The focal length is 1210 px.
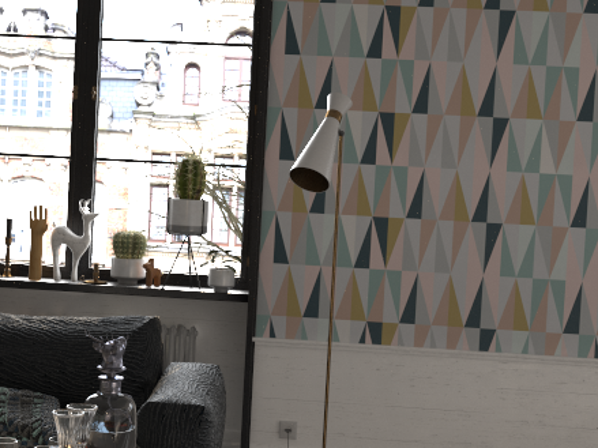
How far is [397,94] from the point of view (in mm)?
5622

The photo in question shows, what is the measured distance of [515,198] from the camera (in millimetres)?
5618

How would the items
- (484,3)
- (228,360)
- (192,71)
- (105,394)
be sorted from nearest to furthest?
(105,394)
(484,3)
(228,360)
(192,71)

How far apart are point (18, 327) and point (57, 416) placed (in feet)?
5.48

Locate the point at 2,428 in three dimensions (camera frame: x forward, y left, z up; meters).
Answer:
(4.19, 1.04, -0.72)

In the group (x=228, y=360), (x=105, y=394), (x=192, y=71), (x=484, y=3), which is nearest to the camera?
(x=105, y=394)

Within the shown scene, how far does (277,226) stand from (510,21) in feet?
4.70

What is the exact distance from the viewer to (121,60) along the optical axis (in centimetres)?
3667

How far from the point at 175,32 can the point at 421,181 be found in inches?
1250

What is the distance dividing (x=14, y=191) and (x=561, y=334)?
3292 centimetres

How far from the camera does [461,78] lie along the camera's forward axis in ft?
18.4

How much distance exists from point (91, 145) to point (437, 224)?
1.72 meters

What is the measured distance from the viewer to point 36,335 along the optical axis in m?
4.61

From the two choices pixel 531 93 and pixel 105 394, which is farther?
pixel 531 93

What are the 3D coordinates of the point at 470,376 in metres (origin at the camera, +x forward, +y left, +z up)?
(5.65, -0.80, -0.71)

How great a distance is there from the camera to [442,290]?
5.65 metres

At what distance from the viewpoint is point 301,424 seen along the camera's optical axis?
18.7ft

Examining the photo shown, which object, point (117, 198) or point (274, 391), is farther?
point (117, 198)

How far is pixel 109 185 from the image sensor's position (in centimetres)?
3684

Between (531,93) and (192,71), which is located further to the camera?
(192,71)

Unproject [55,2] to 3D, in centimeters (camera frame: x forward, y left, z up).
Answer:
(3666, 748, 681)

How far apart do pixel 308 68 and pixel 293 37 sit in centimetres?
16

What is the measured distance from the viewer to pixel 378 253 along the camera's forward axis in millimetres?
5654
